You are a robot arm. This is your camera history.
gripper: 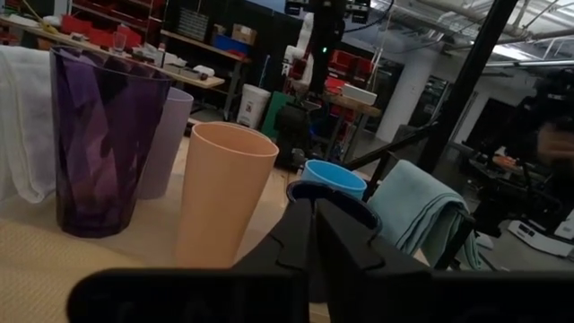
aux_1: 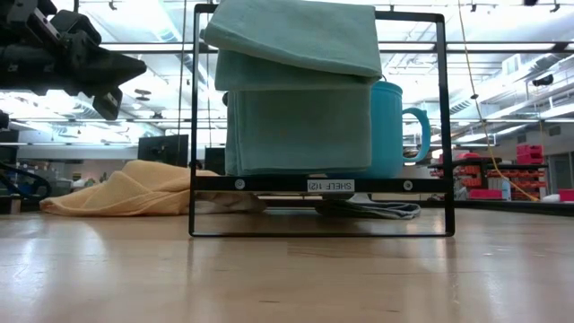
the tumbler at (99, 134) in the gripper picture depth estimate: 24.3 centimeters
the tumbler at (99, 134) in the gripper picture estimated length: 17.1 centimeters
